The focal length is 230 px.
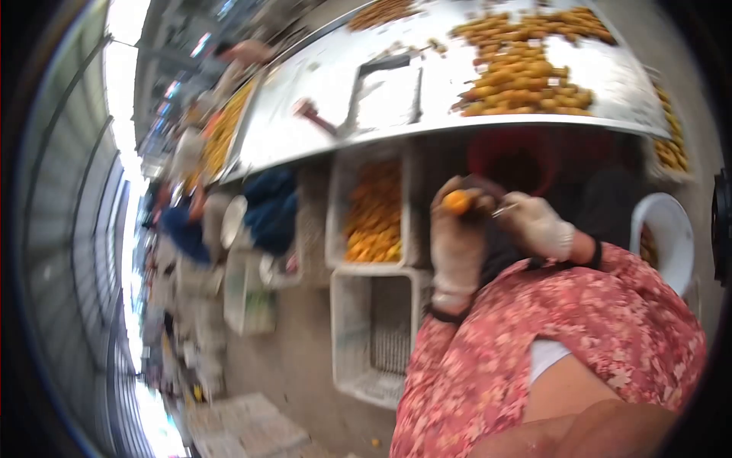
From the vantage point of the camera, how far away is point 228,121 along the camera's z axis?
1481 millimetres

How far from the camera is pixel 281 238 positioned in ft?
3.261

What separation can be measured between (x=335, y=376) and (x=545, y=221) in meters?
0.903

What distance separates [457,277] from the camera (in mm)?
319

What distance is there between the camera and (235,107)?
1.494m

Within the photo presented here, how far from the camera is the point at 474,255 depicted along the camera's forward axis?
31.7 centimetres

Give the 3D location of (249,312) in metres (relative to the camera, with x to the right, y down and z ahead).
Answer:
(-0.823, 0.546, 1.297)

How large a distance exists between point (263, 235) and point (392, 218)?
0.605 meters

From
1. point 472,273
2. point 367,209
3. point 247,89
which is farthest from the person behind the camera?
point 247,89

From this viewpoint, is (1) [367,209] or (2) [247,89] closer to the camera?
(1) [367,209]

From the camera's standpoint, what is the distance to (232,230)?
1.289m

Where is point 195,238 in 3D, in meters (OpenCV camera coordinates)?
(-1.504, 0.085, 1.531)

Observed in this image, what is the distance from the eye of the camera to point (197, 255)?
1733 mm

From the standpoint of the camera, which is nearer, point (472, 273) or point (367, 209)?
point (472, 273)

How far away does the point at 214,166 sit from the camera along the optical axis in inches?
57.11

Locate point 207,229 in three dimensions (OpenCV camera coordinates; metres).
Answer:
(-1.291, 0.007, 1.464)

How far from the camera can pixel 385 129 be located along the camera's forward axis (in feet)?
2.264

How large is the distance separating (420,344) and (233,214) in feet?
4.471

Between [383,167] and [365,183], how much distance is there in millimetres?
115

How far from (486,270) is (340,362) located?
0.716 m

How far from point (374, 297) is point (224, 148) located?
4.945 ft

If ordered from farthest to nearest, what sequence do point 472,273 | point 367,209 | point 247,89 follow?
point 247,89, point 367,209, point 472,273
